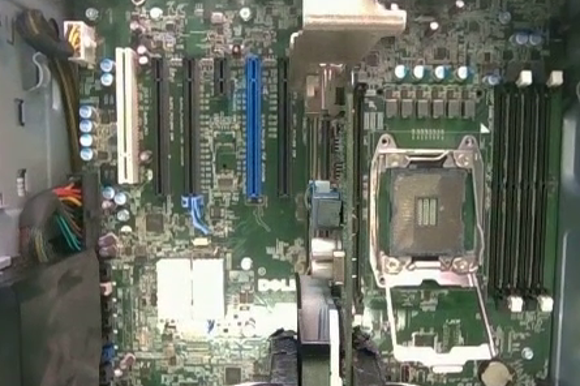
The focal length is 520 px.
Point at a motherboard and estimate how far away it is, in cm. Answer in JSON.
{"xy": [214, 157], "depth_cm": 34.1}
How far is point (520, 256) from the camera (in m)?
0.347
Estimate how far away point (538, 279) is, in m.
0.348
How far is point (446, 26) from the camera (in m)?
0.337
